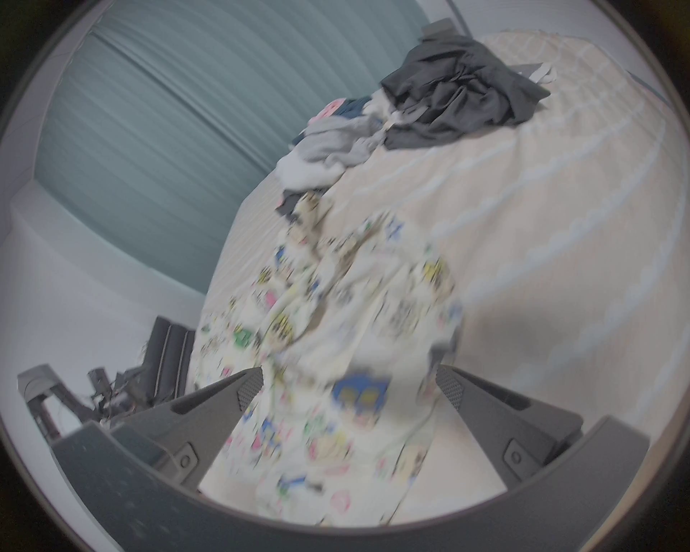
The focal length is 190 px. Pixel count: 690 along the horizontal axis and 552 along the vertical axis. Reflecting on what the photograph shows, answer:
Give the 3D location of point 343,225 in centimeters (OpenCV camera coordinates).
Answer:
(-0.3, -7.7, 27.5)

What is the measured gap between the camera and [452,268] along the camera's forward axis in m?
0.152

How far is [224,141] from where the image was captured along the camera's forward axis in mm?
981

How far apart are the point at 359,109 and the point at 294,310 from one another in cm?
47.4

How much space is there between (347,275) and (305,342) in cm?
8.7

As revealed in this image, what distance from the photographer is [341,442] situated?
0.125 metres

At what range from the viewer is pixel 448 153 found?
0.219 metres

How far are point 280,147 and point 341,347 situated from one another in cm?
146.4

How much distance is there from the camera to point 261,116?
3.090 feet

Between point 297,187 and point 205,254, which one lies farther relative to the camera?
point 205,254

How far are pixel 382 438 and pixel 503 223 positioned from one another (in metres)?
0.207

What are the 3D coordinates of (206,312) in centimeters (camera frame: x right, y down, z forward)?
(-45.7, 11.8, 52.1)

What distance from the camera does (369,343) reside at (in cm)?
14.8

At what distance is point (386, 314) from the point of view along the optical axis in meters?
0.151

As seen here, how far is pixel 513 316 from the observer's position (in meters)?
0.105

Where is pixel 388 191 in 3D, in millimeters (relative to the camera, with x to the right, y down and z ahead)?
(64, -125, 256)

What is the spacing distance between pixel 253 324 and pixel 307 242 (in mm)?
146

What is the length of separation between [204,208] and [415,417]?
1.862 meters

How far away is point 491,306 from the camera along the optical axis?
4.65 inches

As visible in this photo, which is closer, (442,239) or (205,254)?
(442,239)

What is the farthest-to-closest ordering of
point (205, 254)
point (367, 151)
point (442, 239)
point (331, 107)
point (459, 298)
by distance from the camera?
point (205, 254)
point (331, 107)
point (367, 151)
point (442, 239)
point (459, 298)

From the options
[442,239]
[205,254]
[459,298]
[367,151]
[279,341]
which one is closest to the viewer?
[459,298]
